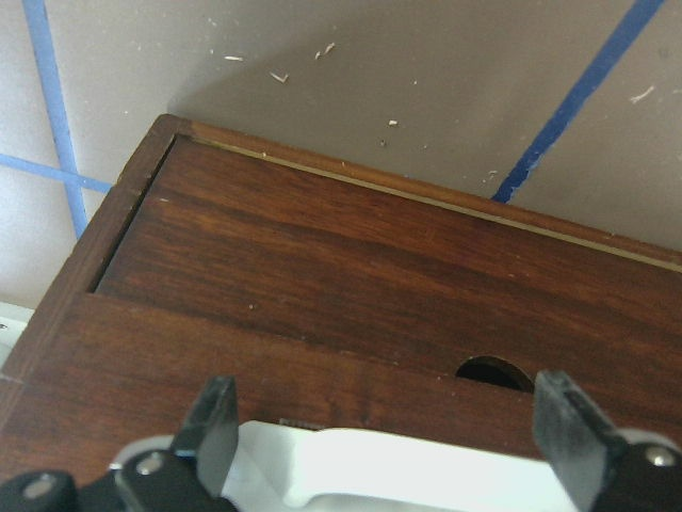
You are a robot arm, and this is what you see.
Prompt: What's the distance to the surface at (145, 185) from the camera position (cm)? A rough figure will do.
Response: Approx. 22 centimeters.

Prompt: i need the depth for the surface at (453, 124)
[cm] A rough figure will do.
Response: Approx. 24 centimeters.

Prompt: Next, the distance between the surface at (108, 18) and the surface at (145, 185). [cm] A rough figure will do.
Response: Approx. 7 centimeters.

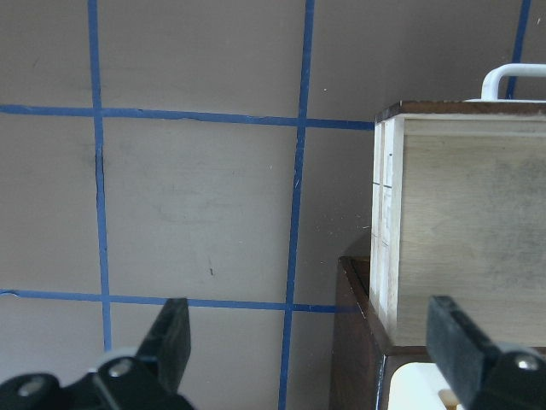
Prompt: What's the distance to the surface at (235, 311) from the camera position (cm)? A rough figure will do.
Response: Approx. 52 centimeters.

Prompt: i need the depth for the surface at (147, 74)
[cm] A rough figure will do.
Response: Approx. 46 centimeters.

Prompt: Next, the distance between the surface at (72, 362) and the surface at (420, 17). [cm] A rough figure will do.
Response: Approx. 61 centimeters.

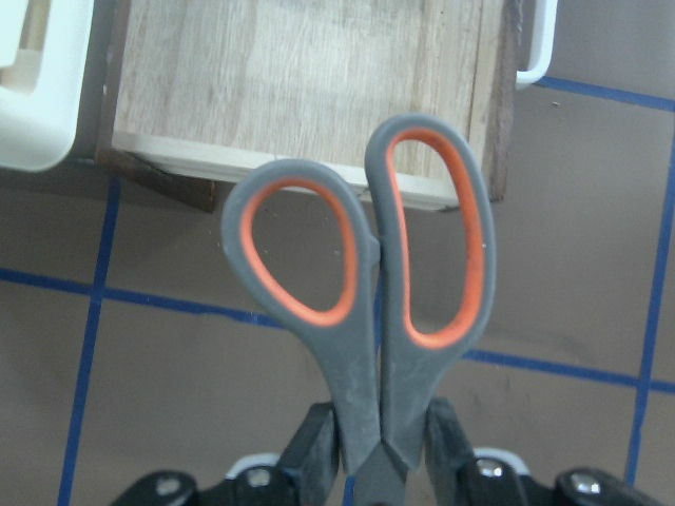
Prompt: What's the distance to the surface at (485, 265) from the camera position (cm)? A rough figure will do.
Response: Approx. 15 centimeters.

Prompt: i need the depth for the surface at (113, 49)
[cm] A rough figure will do.
Response: Approx. 21 centimeters.

Prompt: Next, the distance between the surface at (645, 485) and the surface at (83, 389). [cm] A rough figure will do.
Response: Approx. 49 centimeters.

